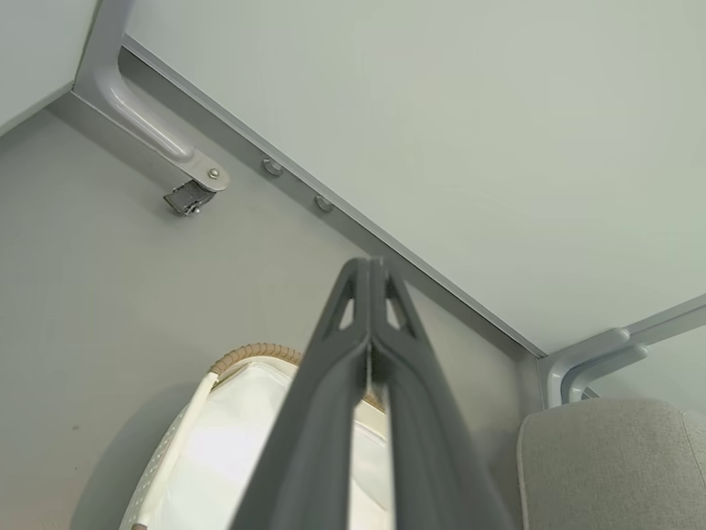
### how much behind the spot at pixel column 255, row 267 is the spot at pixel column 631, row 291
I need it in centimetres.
10.2 cm

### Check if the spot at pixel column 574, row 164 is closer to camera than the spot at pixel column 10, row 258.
No

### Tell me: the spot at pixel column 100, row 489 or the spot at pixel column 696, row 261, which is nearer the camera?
The spot at pixel column 100, row 489

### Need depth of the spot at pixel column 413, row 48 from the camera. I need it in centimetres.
53.4 cm

